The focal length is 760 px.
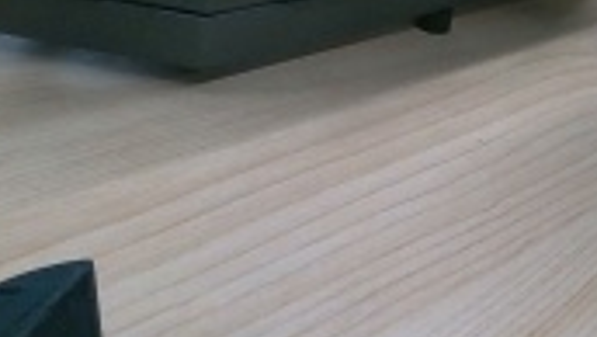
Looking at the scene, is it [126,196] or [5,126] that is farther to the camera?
[5,126]

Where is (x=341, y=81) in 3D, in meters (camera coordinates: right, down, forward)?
(0.020, -0.037, 0.338)

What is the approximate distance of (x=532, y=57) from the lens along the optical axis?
387mm

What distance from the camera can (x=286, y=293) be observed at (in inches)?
8.80

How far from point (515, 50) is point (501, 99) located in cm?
5.6

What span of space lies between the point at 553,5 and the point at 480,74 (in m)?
0.128

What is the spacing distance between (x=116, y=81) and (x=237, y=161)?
0.234ft

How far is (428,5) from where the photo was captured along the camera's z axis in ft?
1.236

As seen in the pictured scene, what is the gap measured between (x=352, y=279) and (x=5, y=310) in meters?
0.160

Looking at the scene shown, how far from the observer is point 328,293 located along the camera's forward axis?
0.225 metres

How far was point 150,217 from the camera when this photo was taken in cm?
24.6

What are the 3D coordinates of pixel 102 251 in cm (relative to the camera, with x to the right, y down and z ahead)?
(-5.8, 2.6, 23.1)

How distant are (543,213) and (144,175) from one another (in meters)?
0.144

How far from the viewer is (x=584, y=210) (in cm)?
27.8

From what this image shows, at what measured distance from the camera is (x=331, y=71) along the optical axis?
34.6 centimetres

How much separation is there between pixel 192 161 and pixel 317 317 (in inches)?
3.36

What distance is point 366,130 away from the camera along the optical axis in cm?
30.8

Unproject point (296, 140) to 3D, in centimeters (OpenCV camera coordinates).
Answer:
(0.0, -1.0, 29.5)

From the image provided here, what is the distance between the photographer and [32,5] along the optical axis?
301mm
